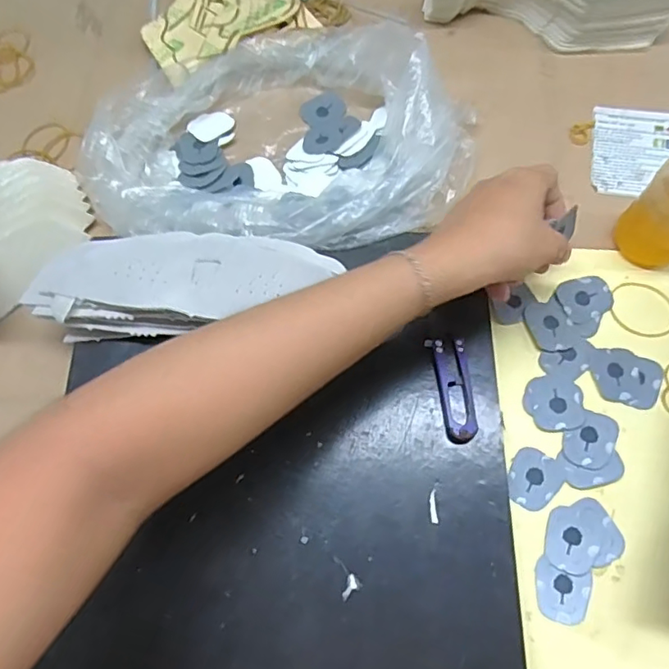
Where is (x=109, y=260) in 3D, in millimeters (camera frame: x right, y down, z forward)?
(-154, -51, 376)

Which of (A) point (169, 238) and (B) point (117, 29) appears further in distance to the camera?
(B) point (117, 29)

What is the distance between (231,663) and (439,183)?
35.7 cm

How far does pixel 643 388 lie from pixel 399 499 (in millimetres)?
191

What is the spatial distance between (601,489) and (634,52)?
39.3 cm

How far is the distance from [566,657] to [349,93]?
0.454 metres

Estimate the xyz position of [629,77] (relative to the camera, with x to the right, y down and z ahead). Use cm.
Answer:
(26.1, -22.7, 48.7)

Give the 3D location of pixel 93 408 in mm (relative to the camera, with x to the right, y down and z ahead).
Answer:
(-103, 32, 236)

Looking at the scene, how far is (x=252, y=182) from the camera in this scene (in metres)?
0.464

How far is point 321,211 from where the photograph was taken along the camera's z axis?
40.6cm

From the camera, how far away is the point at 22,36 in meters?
0.544

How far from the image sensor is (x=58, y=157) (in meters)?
0.496

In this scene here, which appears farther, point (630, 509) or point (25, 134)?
point (25, 134)

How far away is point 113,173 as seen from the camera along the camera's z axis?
0.437 metres

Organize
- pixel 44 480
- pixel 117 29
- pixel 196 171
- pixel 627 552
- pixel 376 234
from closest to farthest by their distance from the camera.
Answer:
pixel 44 480
pixel 627 552
pixel 376 234
pixel 196 171
pixel 117 29

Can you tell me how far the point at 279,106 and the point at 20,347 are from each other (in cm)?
29.7

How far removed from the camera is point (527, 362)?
39.5 centimetres

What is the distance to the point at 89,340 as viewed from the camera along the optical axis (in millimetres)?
399

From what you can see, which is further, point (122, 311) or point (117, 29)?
point (117, 29)

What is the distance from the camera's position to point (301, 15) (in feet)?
1.729

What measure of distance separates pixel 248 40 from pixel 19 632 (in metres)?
0.466

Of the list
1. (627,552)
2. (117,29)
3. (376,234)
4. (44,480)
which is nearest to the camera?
(44,480)

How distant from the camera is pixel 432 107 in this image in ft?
1.386
